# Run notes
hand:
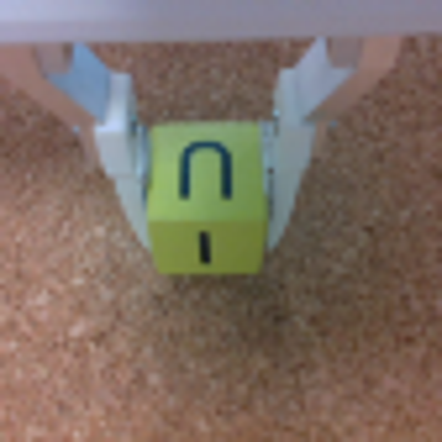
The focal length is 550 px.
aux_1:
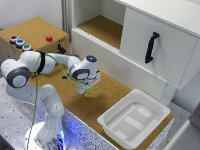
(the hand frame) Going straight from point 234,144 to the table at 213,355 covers 70 millimeters.
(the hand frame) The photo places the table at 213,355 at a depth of 181 millimeters.
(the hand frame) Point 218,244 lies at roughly 166 millimeters from the camera.
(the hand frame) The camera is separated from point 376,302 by 188 millimeters.
